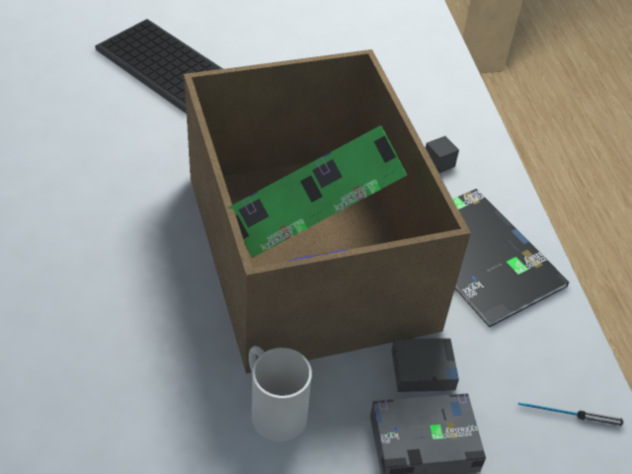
- Assess if the mug located at (279, 380) is at a larger distance from the camera than the block located at (442, 153).
- no
- How far does the box located at (425, 364) lie from the point of view of this shot in m? Reply in plain English.
- Looking through the camera, the box located at (425, 364) is about 1.27 m away.
- Find the distance between the book located at (501, 264) and the camera. (Unit: m) Reply in plain English.
- The distance between the lens and the book located at (501, 264) is 1.42 m.
